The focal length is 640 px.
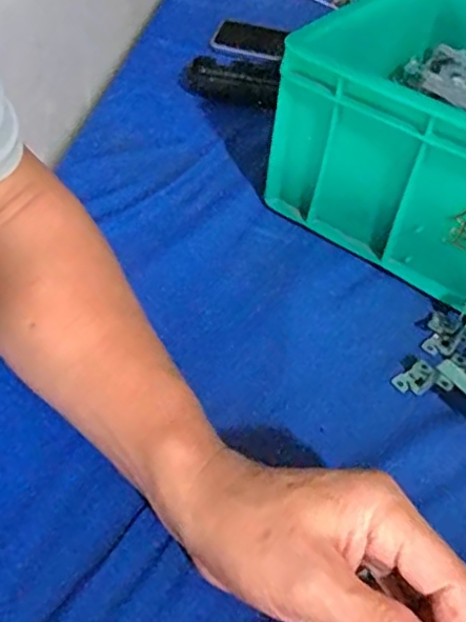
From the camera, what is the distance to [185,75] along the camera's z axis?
653 mm

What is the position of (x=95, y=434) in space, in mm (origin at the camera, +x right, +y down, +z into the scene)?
(-73, 64, 354)

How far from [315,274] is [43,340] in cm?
21.7

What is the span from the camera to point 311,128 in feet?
1.524

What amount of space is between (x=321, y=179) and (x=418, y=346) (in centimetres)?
14.4

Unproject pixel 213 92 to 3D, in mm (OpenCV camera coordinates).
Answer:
(-21, -225, 642)

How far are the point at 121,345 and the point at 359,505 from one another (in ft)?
0.492

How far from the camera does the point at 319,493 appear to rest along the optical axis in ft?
0.925

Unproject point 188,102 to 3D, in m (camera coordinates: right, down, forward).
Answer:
(-0.045, -0.209, 0.630)

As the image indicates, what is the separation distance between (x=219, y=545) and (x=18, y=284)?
0.601 ft

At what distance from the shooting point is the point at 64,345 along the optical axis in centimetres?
35.6

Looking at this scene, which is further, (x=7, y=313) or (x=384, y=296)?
(x=384, y=296)

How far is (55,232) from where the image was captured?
0.386m

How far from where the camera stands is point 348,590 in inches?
10.47

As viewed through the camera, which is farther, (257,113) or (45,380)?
(257,113)

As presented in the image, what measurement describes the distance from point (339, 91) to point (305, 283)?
0.471ft

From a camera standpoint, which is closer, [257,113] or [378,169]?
[378,169]

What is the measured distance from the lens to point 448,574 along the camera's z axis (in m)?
0.271

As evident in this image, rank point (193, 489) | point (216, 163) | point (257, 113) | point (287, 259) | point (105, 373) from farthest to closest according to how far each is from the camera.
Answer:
point (257, 113) > point (216, 163) > point (287, 259) > point (105, 373) > point (193, 489)

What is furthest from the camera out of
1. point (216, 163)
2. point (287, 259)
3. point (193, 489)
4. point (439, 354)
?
point (216, 163)

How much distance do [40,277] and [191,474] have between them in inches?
5.76

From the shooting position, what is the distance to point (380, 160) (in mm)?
454

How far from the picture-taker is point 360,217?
1.614 feet
